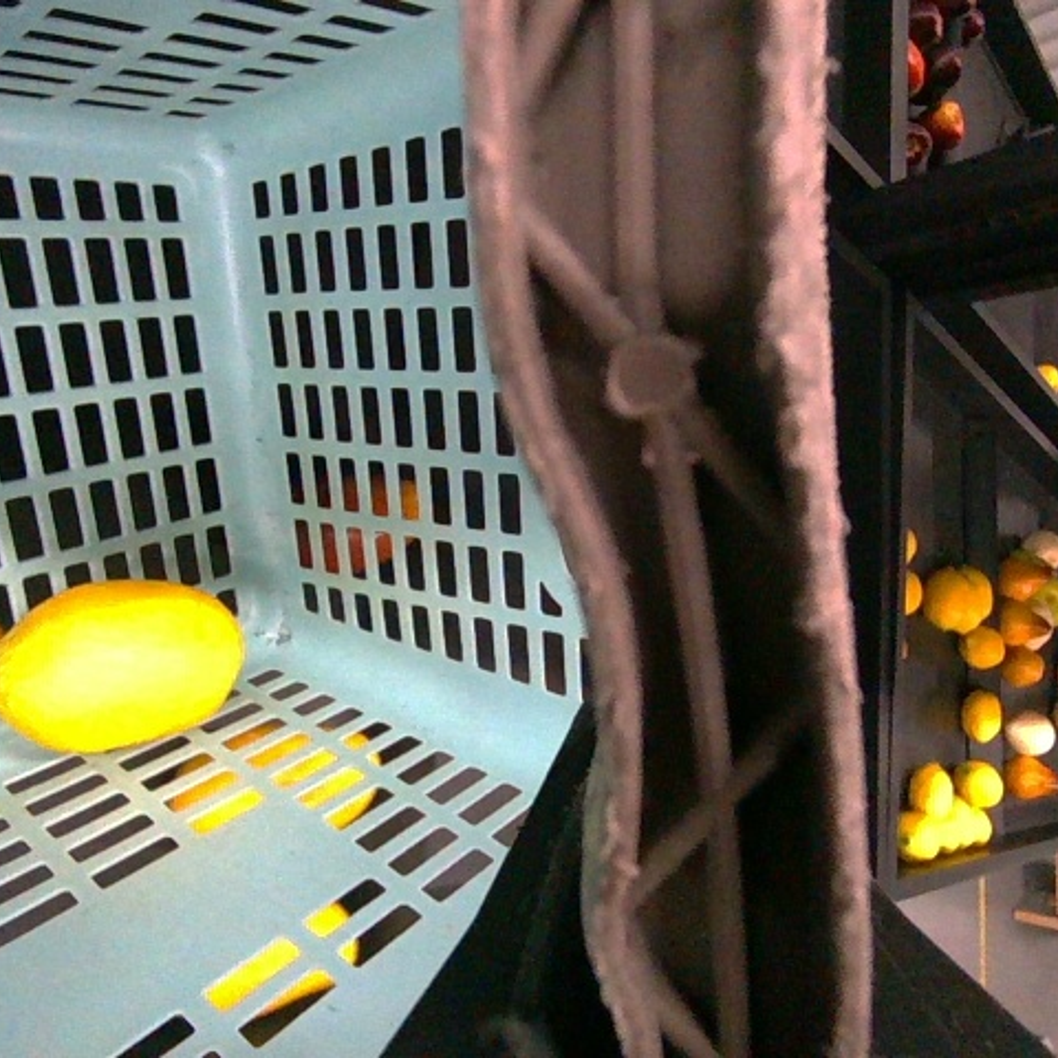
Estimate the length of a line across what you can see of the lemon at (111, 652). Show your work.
Actual size ≈ 5.5 cm
Edges: (94, 583), (134, 745)
Size in pixels = √((134 - 94)² + (745 - 583)²) = 167 px
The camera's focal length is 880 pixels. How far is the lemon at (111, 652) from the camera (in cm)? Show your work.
Distance from the camera = focal length · actual size / size in pixels = 880 · 5.5 / 167 = 29.0 cm
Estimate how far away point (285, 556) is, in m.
0.353
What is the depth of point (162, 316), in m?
0.309
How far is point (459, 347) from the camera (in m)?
0.273
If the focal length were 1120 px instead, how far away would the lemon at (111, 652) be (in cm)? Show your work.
Distance from the camera = focal length · actual size / size in pixels = 1120 · 5.5 / 167 = 36.9 cm
